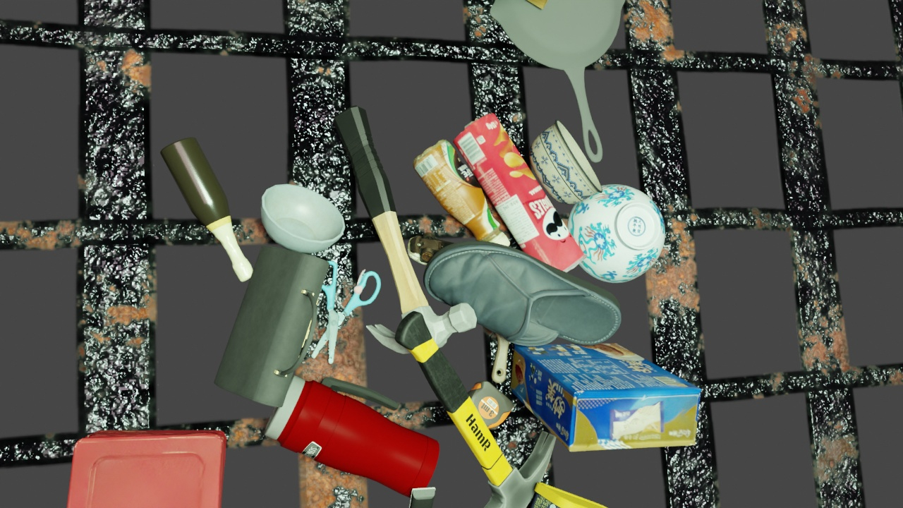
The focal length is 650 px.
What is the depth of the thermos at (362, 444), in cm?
79.4
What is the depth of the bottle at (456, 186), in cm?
86.3
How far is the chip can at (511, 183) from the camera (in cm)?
87.5
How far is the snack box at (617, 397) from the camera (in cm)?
79.5
